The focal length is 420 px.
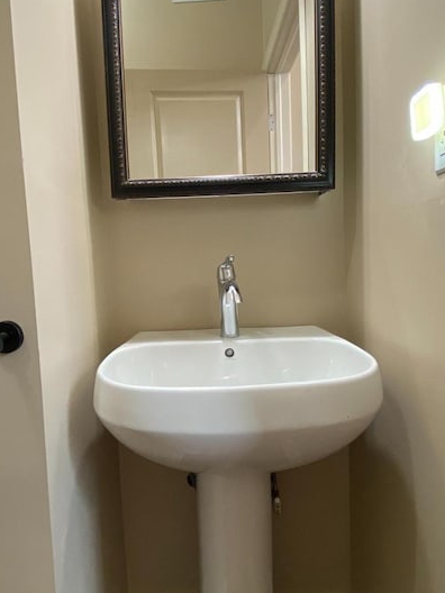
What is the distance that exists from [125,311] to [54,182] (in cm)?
44

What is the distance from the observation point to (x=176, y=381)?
984 millimetres

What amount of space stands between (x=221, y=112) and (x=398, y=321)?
659mm

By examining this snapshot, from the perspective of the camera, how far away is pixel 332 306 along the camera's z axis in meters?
1.15

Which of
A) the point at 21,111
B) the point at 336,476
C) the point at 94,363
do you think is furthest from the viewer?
the point at 336,476

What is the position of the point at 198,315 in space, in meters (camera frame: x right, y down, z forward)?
(-0.07, 0.05, 1.14)

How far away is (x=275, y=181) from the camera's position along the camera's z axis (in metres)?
1.05

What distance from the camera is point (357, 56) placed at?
3.29 ft

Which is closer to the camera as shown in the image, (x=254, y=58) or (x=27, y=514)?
(x=27, y=514)

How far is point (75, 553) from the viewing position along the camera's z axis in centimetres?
82

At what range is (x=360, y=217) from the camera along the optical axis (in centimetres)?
103

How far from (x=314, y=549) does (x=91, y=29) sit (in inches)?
61.1

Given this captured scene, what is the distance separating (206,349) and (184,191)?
1.31 feet

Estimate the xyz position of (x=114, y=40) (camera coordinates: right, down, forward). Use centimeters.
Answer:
(-27, -63, 101)

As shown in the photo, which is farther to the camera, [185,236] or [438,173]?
[185,236]

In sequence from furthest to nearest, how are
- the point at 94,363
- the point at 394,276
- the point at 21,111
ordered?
the point at 94,363 > the point at 394,276 > the point at 21,111

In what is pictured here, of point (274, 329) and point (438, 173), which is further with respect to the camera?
point (274, 329)

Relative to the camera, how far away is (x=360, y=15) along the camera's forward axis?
3.21ft

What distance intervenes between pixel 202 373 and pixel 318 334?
0.30 meters

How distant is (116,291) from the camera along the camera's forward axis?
113 centimetres

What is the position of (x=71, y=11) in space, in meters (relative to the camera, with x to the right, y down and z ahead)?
(-0.35, -0.65, 0.93)

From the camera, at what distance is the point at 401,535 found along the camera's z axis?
0.88 meters

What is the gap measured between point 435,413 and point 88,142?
3.13ft
